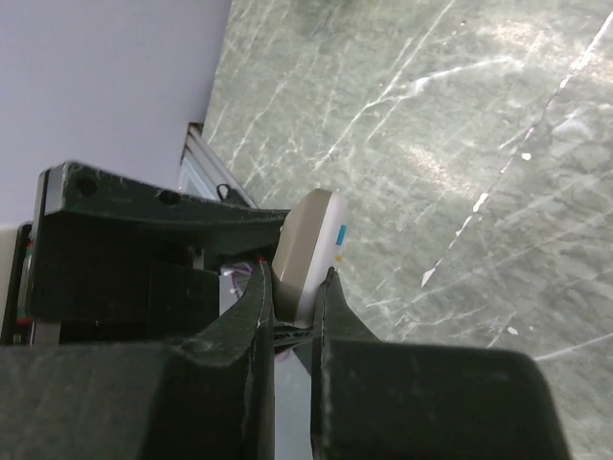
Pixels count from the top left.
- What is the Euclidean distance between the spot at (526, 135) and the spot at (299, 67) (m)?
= 0.298
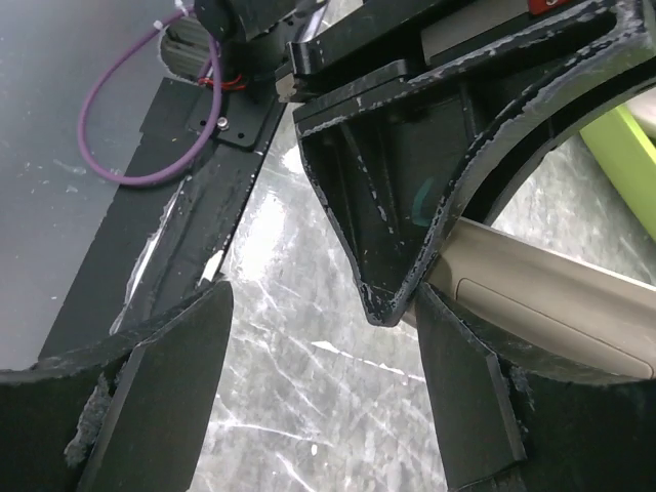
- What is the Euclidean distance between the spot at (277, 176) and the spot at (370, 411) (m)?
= 0.237
